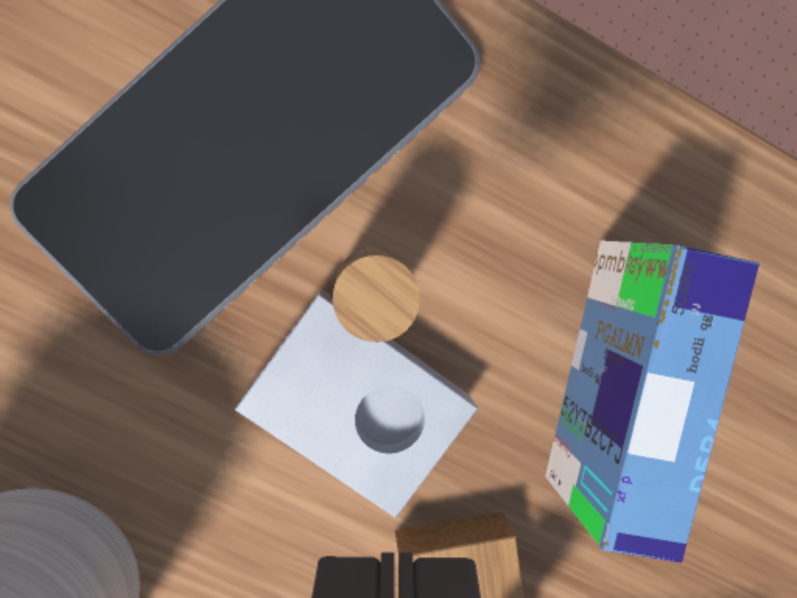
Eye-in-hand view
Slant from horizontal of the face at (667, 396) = 0°
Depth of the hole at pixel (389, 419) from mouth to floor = 10 mm
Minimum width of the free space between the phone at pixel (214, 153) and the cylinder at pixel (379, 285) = 16 mm
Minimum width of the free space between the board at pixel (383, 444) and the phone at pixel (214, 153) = 18 mm
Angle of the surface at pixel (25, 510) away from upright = 2°
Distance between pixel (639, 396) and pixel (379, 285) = 82 mm
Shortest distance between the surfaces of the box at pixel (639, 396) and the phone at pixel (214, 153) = 73 mm
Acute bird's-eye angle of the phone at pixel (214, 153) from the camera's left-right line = 42°
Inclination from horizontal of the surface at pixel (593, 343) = 90°
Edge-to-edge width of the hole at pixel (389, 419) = 24 mm
